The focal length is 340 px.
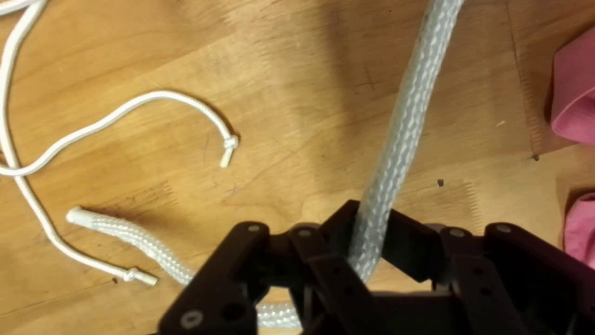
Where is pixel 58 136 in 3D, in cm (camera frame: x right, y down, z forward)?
(-18.9, -2.6, 26.8)

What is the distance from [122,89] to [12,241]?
19.4cm

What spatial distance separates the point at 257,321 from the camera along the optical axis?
90 millimetres

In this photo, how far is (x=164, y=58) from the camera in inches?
9.32

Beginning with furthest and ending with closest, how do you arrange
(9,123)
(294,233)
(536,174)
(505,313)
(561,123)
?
(9,123)
(536,174)
(561,123)
(294,233)
(505,313)

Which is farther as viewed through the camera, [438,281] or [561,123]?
[561,123]

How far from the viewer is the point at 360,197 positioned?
26.1 centimetres

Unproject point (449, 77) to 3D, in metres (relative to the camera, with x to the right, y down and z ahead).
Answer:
(0.098, -0.060, 0.223)

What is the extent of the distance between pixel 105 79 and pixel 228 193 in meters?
0.121

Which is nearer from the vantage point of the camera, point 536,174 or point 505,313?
point 505,313

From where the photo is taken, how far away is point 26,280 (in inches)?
13.00

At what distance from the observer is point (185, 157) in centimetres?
26.4

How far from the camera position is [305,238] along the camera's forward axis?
0.119 meters

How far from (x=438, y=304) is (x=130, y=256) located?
290 mm

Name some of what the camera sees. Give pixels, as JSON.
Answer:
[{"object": "thinner white cord", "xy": [160, 95]}, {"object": "thick white rope", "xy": [407, 135]}]

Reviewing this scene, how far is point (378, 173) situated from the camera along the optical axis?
139mm

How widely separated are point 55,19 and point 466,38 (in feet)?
0.898

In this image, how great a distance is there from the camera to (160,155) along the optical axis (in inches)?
10.45
